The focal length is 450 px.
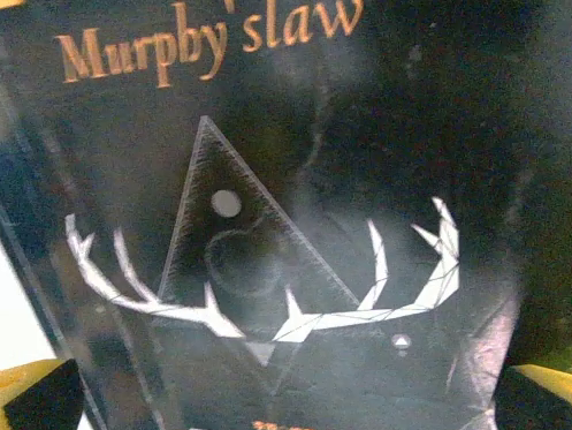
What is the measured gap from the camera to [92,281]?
11.3 centimetres

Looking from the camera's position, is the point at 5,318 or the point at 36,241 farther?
the point at 5,318

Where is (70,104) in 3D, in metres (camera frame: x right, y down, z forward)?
(-0.043, -0.022, 0.091)

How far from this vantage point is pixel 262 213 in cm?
8.9

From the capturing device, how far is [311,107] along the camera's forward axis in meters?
0.077

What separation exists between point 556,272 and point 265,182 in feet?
0.176

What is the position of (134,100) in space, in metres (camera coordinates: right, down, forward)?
(-0.029, -0.022, 0.086)

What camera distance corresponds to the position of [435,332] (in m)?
0.090

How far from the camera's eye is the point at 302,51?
73 mm

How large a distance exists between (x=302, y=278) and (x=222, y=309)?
23mm

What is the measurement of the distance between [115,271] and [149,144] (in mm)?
36

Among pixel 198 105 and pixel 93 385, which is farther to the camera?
pixel 93 385

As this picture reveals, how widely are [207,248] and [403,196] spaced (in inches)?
1.68

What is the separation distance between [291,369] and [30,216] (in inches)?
2.88

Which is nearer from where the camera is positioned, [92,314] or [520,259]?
[520,259]

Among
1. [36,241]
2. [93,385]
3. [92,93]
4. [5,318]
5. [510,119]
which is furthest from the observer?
[5,318]

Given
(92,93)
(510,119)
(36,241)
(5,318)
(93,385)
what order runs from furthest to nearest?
1. (5,318)
2. (93,385)
3. (36,241)
4. (92,93)
5. (510,119)

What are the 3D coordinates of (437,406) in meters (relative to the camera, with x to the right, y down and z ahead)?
(0.033, 0.042, 0.098)

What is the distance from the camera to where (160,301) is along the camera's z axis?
0.357ft

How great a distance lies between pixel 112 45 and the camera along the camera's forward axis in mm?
82

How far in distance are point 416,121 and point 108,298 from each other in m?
0.086

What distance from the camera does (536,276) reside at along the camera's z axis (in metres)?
0.079

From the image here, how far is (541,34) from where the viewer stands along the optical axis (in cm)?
6.2
